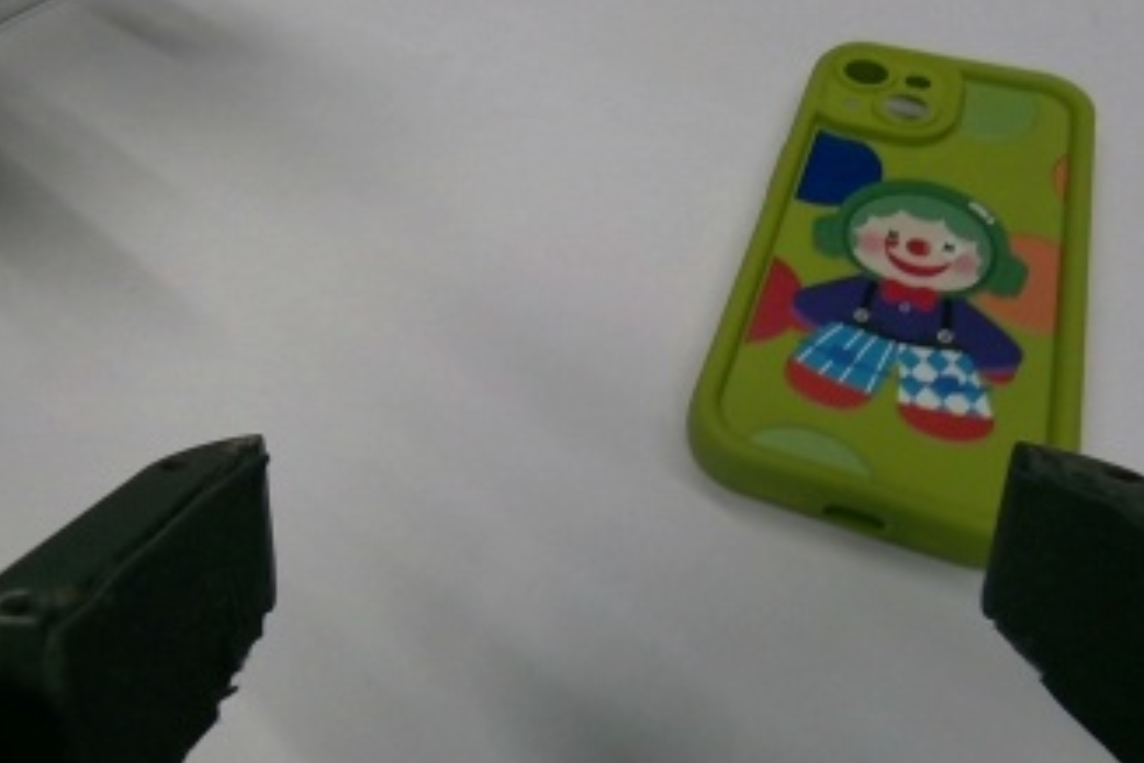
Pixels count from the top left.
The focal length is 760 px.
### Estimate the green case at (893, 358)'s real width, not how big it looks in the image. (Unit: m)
0.075 meters

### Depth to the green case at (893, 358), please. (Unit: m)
0.166 meters

